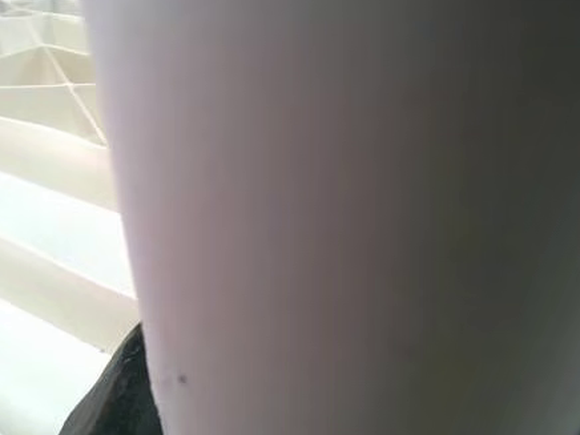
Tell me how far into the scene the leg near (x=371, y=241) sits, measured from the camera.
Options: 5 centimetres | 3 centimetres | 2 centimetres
5 centimetres
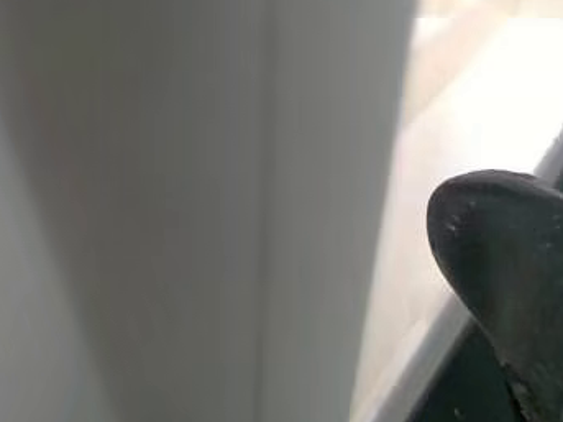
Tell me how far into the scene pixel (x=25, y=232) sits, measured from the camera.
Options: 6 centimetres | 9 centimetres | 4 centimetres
6 centimetres
